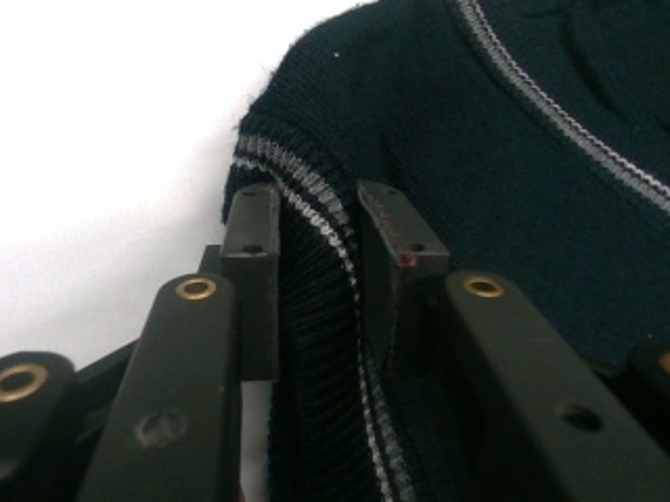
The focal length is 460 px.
How far off is the point at 639,176 from whoever took this picture? Reply in plain English.
15.6 centimeters, roughly.
Could you estimate how far the point at 183,233 is from the camera? Reply in plain English.
About 13.1 centimeters.
how far away is the point at 537,113 from the camera in this shot
Reply in plain English.
The camera is 16.7 centimeters from the point at 537,113.
I need the depth offset of the point at 68,287 relative to the point at 59,373, please. Reply in plain English.
About 5.8 centimeters.
What's the depth to the point at 493,44? Reply in plain English.
Its depth is about 17.4 centimeters.
